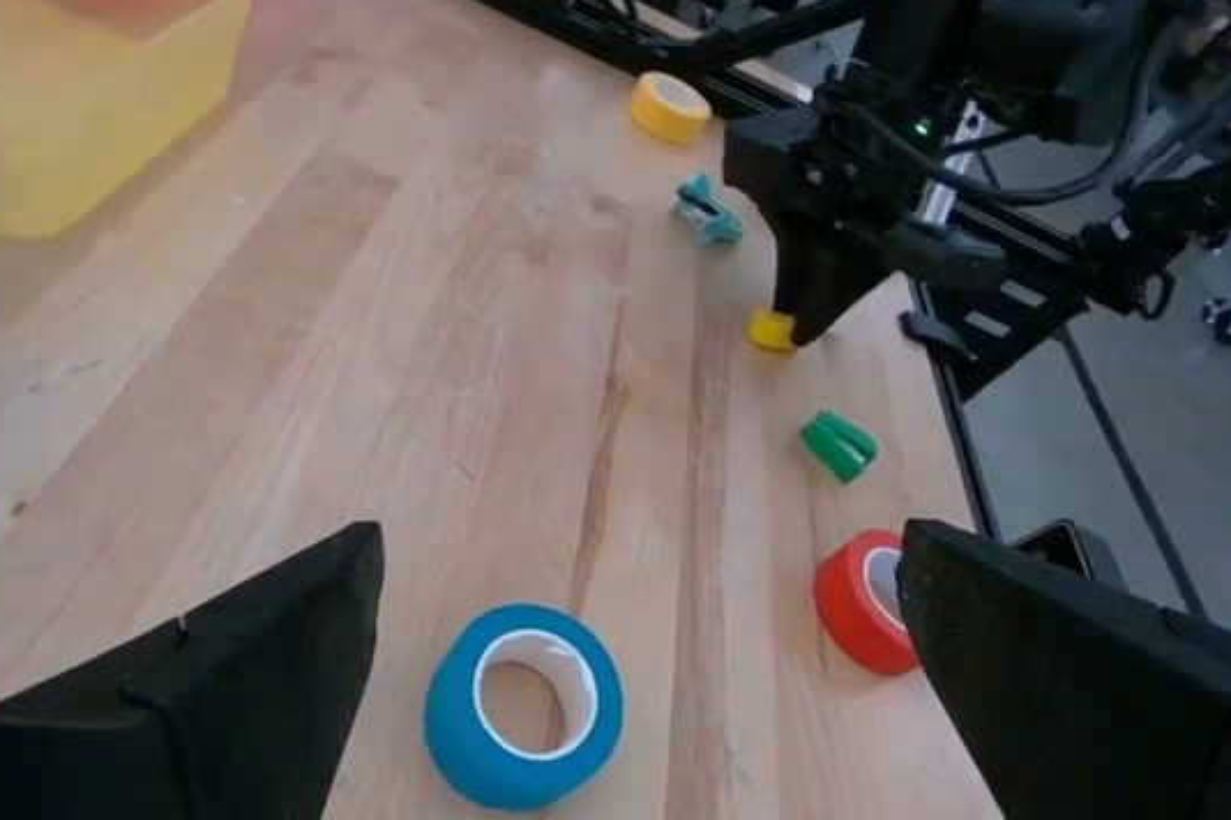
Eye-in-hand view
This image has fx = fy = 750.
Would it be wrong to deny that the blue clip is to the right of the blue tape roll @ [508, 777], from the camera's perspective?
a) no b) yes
b)
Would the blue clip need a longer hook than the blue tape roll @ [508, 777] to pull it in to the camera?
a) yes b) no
a)
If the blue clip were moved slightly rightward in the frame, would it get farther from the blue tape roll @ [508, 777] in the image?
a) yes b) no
a)
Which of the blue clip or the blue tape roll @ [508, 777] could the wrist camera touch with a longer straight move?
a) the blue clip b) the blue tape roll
a)
